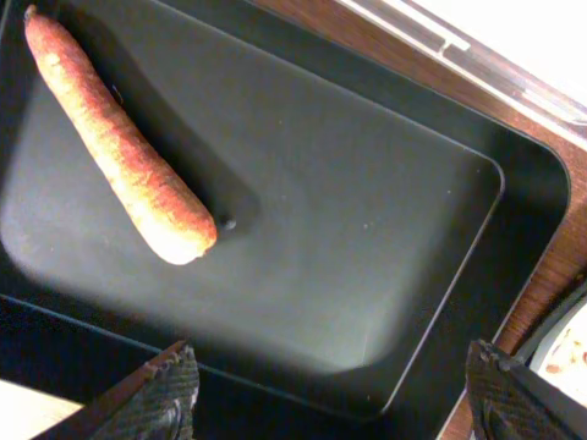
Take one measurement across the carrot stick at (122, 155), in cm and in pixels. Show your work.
Physical size ≈ 12.6 cm
Edge pixels: (25, 29), (201, 257)
Size in the image = √((201 - 25)² + (257 - 29)²) = 288 px
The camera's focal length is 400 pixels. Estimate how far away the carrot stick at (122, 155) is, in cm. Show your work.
Depth = focal length × physical size / size in the image = 400 × 12.6 / 288 = 17.5 cm
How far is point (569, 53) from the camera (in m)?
0.187
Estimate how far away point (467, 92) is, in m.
0.199
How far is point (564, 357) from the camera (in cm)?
21.4
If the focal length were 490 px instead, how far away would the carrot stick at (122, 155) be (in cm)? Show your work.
Depth = focal length × physical size / size in the image = 490 × 12.6 / 288 = 21.4 cm
